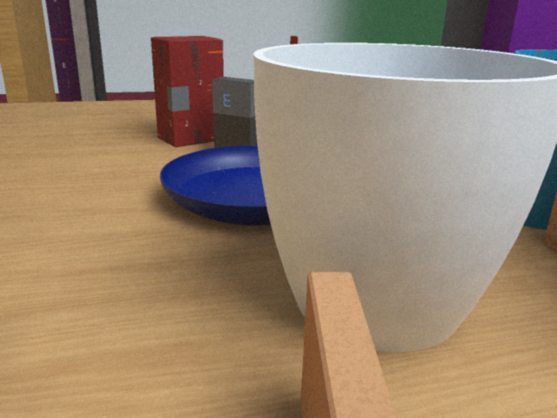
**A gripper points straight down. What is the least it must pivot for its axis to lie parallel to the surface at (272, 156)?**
7°

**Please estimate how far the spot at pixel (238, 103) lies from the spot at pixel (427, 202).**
22.5 centimeters

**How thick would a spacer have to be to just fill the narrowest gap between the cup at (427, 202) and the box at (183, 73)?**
17.4 centimeters

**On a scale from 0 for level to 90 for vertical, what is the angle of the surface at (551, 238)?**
90°

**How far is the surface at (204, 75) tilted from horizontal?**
90°

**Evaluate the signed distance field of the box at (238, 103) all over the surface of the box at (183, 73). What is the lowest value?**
1.9 centimeters

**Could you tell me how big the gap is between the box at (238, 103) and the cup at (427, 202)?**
13.2 centimeters

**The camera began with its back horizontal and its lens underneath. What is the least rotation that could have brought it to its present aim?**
67°

